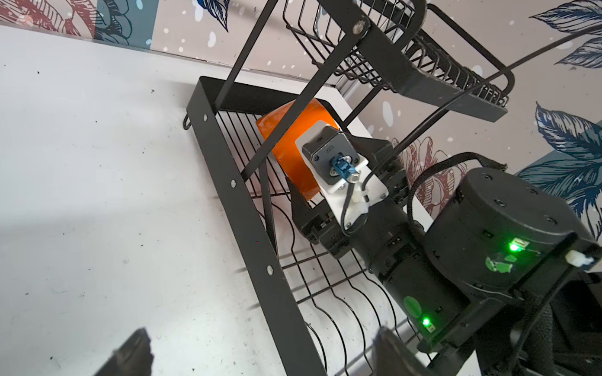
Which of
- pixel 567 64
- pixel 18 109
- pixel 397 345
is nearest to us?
pixel 397 345

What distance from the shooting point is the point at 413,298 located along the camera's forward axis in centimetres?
24.6

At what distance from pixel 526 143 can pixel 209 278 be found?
0.659 metres

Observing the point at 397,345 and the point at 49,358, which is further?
the point at 49,358

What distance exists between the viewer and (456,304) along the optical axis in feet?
0.754

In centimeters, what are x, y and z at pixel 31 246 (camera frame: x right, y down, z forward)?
(-22.3, 4.6, 21.5)

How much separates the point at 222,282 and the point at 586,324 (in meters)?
0.283

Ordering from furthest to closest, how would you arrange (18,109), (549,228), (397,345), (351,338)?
1. (351,338)
2. (18,109)
3. (549,228)
4. (397,345)

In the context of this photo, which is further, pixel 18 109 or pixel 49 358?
pixel 18 109

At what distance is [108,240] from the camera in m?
0.255

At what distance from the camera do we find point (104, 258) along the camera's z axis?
0.245 m

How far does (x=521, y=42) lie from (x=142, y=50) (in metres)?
0.719

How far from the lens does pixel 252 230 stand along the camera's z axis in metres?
0.295

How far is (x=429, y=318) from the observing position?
9.33 inches

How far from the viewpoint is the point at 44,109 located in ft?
0.918

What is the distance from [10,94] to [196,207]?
0.228 metres

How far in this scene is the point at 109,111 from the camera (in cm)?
33.0

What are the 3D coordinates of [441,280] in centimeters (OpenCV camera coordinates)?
(10.2, 6.4, 23.9)

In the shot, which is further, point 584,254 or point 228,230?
point 228,230

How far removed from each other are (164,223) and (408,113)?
2.216ft

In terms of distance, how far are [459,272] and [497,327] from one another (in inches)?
2.35

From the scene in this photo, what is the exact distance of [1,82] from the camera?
10.46 inches

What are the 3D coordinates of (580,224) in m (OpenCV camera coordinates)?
(0.165, 0.020, 0.202)
